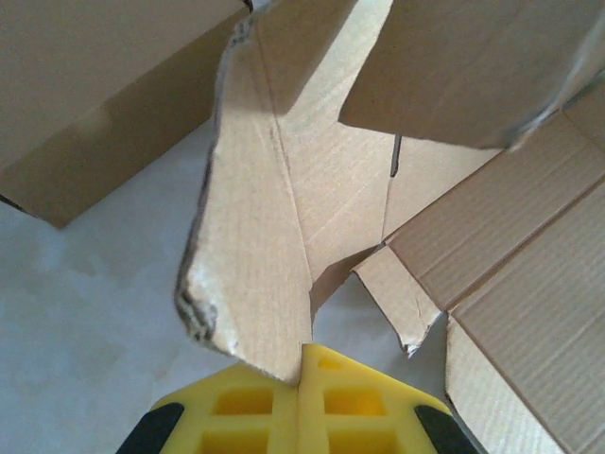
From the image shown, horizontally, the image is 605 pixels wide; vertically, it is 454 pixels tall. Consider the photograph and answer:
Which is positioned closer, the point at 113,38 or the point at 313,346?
the point at 313,346

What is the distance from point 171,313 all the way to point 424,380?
13.2 cm

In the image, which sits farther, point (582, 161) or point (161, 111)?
point (582, 161)

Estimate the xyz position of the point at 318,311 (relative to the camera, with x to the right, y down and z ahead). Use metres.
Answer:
(0.011, 0.041, 0.190)

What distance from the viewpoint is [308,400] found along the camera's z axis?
0.065 m

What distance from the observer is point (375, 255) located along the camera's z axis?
0.637ft

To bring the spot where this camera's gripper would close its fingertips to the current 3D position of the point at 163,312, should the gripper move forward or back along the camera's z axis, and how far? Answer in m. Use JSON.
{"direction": "forward", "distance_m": 0.095}

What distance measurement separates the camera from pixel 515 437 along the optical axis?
17.5 cm

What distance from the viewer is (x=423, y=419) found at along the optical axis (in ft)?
0.194

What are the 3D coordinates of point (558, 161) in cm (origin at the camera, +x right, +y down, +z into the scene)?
(15.1, -4.0, 21.3)

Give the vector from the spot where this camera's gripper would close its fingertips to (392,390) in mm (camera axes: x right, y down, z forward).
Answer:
(17, -4, -25)

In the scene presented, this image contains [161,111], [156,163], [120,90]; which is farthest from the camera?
[156,163]

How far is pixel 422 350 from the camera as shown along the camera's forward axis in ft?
0.616

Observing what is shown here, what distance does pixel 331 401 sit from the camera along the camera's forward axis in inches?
2.87

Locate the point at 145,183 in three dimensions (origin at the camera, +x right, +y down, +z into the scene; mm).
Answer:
(-85, -27, 209)

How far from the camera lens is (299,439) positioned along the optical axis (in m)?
0.055

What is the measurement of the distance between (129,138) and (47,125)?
0.037 meters

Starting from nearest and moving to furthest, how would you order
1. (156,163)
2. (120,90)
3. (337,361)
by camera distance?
1. (337,361)
2. (120,90)
3. (156,163)

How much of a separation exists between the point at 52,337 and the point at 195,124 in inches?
5.32

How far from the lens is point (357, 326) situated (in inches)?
7.50

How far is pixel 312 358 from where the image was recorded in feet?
0.267

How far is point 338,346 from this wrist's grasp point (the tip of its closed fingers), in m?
0.099

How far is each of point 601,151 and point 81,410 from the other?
0.312 m

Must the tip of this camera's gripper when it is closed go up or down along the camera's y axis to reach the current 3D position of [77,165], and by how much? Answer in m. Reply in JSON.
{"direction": "up", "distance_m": 0.065}

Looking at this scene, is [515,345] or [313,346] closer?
[313,346]

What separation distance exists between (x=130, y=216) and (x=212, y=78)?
0.087 meters
